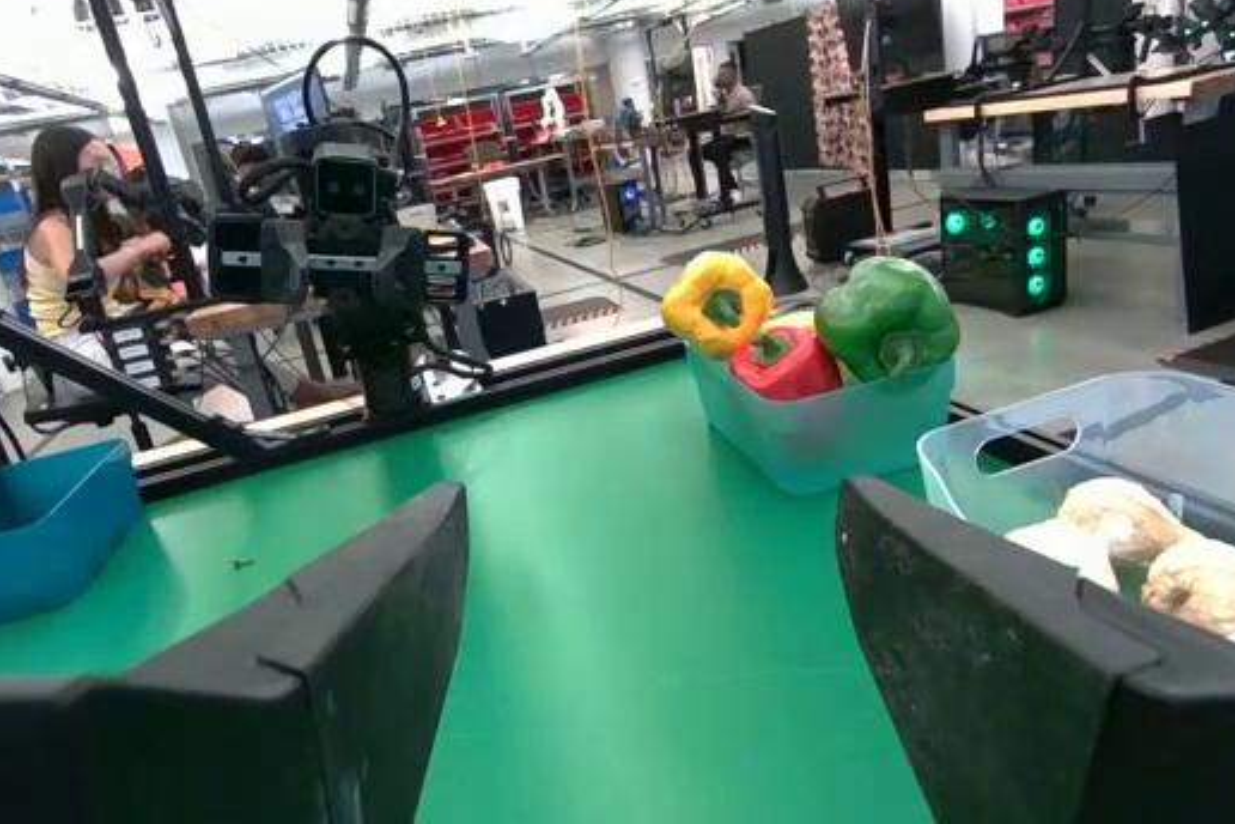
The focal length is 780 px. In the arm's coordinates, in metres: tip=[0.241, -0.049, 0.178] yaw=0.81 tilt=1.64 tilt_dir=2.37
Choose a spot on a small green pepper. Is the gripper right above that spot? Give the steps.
Small green pepper: at (889, 329)
Spot straight below the gripper: below the picture
Error right in the picture ≈ 0.169 m
Error up in the picture ≈ 0.354 m
Picture right, in the arm's axes = (cos(yaw), sin(yaw)) = (cos(0.81), sin(0.81)) = (0.689, 0.724)
Picture up, in the arm's axes = (-sin(yaw), cos(yaw)) = (-0.724, 0.689)
Move = error right × picture right + error up × picture up = 0.169 × (0.689, 0.724) + 0.354 × (-0.724, 0.689) = (-0.140, 0.366) m
New position = tip + move = (0.241, -0.049) + (-0.140, 0.366) = (0.101, 0.317) m
Length of the move = √((-0.140)² + 0.366²) = 0.392 m
Lined up (within 0.02 m)? 0.392 ≥ 0.02, so no
